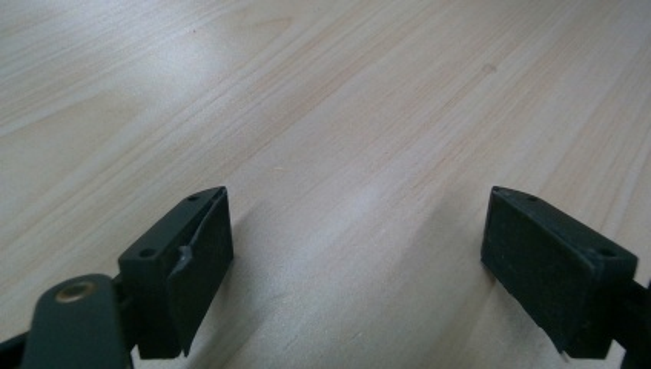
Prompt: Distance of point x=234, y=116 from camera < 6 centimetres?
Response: No

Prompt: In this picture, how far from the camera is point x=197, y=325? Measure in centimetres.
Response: Close to 7.4 centimetres.

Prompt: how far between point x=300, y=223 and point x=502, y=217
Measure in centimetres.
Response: 6.1 centimetres

